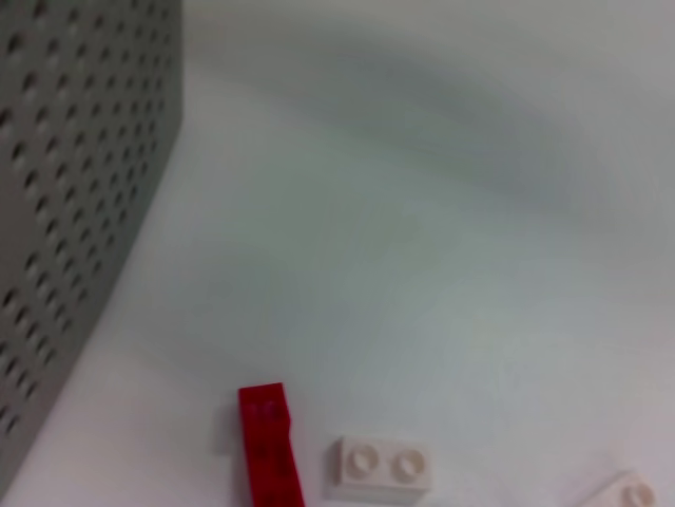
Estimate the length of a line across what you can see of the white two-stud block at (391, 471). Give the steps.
True size ≈ 3.1 cm
Opposite edges: (337, 467), (431, 474)
Size in the image = √((431 − 337)² + (474 − 467)²) = 94 px
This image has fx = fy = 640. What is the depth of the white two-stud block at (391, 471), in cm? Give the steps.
Depth = focal length × true size / size in the image = 640 × 3.1 / 94 = 21.1 cm
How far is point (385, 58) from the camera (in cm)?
32.2
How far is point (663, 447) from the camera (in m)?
0.25
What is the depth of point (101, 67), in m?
0.16
